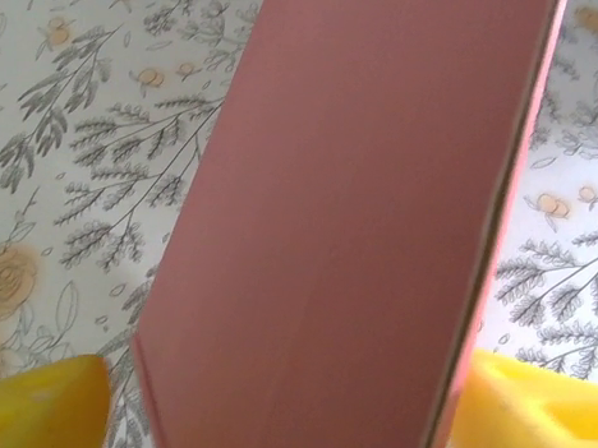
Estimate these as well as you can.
**Question:** What is the depth value of the point at [91, 296] in inches? Number only.
**Answer:** 7.9

**Question:** Find the depth of the point at [548, 387]. In inches, please. Number only.
**Answer:** 3.1

**Question:** From the camera's point of view, is the point at [7, 354] or the point at [104, 203] farther away?
**Answer:** point at [104, 203]

**Question:** Work out how far the point at [550, 174] is from the camera's viewpoint. In inches, please. Number only.
**Answer:** 9.3

**Question:** what depth is the point at [100, 391] at
In inches, please. Number only.
**Answer:** 3.6

**Question:** Using depth, how far is the point at [91, 296] from the point at [550, 174] in inches? Number only.
**Answer:** 8.3

**Question:** How far does the camera sit from the point at [120, 199] in inches? Number only.
**Answer:** 8.6

